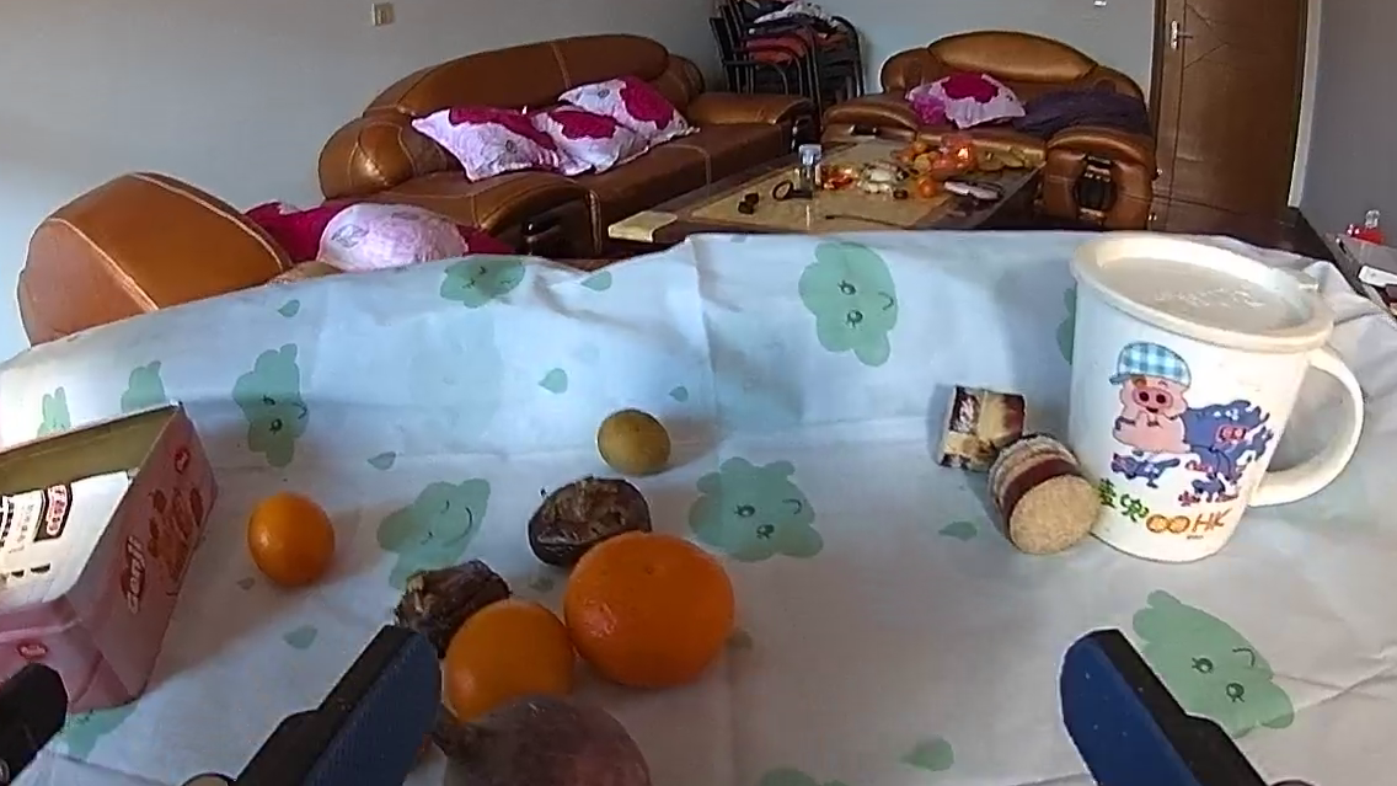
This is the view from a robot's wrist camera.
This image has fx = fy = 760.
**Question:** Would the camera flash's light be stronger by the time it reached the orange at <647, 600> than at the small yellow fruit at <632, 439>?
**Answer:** Yes.

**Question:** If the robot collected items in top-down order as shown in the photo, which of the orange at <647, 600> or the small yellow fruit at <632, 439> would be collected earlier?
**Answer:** The small yellow fruit.

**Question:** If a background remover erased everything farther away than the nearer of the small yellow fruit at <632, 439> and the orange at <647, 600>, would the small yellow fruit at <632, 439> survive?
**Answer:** No.

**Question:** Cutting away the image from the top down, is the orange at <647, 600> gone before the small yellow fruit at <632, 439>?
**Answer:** No.

